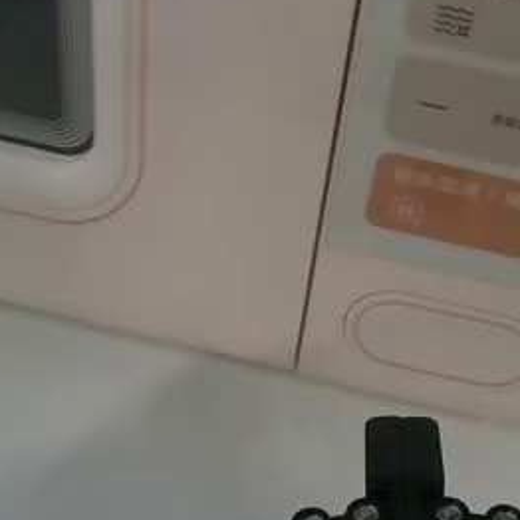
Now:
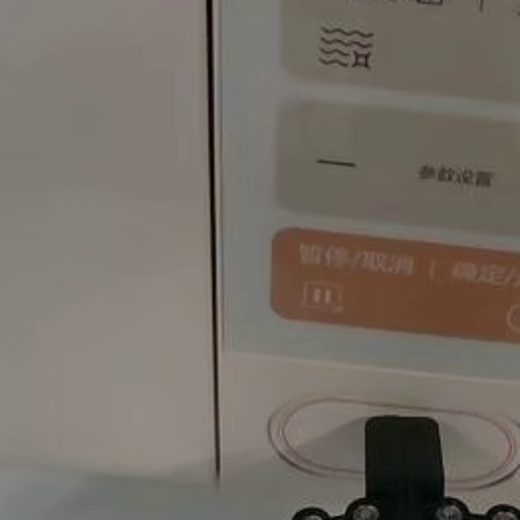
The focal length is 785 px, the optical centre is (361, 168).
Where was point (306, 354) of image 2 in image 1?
[385, 257]
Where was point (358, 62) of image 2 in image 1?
[460, 32]
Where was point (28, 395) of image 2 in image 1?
[161, 274]
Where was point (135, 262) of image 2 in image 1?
[269, 170]
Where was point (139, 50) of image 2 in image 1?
[307, 8]
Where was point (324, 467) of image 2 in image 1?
[383, 360]
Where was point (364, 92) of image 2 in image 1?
[461, 54]
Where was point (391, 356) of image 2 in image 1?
[450, 265]
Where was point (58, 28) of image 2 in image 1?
out of view
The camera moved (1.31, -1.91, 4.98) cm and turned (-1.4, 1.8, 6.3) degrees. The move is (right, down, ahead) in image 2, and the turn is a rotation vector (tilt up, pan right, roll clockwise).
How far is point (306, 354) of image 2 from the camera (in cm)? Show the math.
Same point in image 1: (385, 257)
Lens distortion: small
Without the rotation = (385, 257) rotated by (1.4, -1.8, -6.3) degrees = (369, 236)
Parallax in y = 236 − 354 = -118 px
Pixels from centre = 236 − 168 = 68 px
Depth = (focal length × move down − pixels from centre × move ahead) ÷ parallax = (785 × (-1.91) − 68 × 4.98) ÷ (-118) = (-1499.35 − 338.64) ÷ (-118) = -1837.99 ÷ (-118) = 15.6 cm
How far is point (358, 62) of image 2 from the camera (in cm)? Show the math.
Same point in image 1: (460, 32)
Lens distortion: small
Without the rotation = (460, 32) rotated by (1.4, -1.8, -6.3) degrees = (419, 4)
Parallax in x = 419 − 358 = 61 px
Pixels from centre = 419 − 361 = 58 px
Depth = (focal length × move right − pixels from centre × move ahead) ÷ parallax = (785 × 1.31 − 58 × 4.98) ÷ 61 = (1028.35 − 288.84) ÷ 61 = 739.51 ÷ 61 = 12.1 cm
